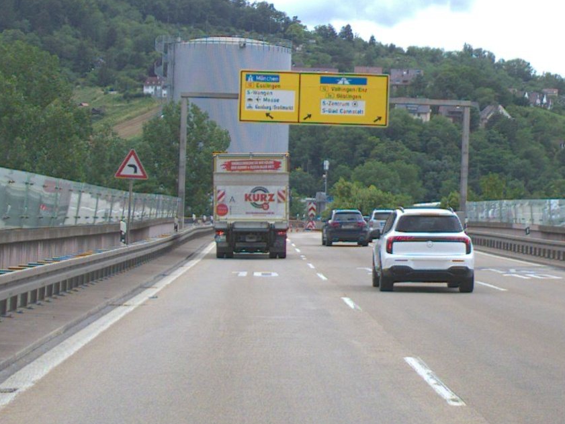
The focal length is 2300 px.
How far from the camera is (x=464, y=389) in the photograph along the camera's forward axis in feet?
66.3

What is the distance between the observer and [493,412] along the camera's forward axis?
18119 mm

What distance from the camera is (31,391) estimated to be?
1966 cm

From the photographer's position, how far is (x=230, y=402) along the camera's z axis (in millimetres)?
18875

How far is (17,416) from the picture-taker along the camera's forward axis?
17255 millimetres

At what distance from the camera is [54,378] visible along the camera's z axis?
21301 mm

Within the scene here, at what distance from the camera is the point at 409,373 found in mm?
22476

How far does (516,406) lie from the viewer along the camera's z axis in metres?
18.6

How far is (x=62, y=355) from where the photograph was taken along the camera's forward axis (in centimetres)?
2468
